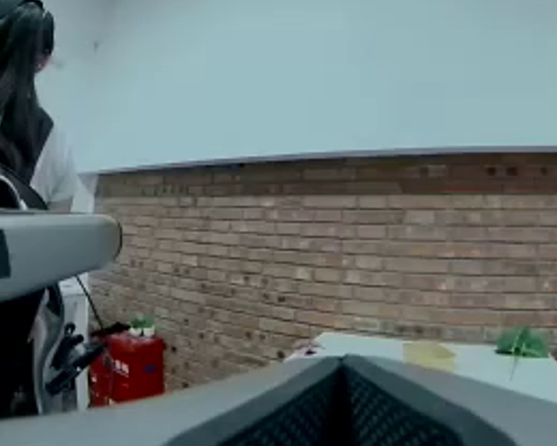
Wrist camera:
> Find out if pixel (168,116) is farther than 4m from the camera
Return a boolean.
false
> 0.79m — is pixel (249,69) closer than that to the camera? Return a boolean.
false
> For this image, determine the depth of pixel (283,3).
Pixel (283,3) sits about 1.29m away.
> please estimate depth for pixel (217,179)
It's about 1.57m away.
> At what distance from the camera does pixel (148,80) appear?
1.70m or so.
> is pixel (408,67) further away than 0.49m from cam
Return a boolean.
true
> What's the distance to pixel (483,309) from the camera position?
Roughly 0.95m from the viewpoint.
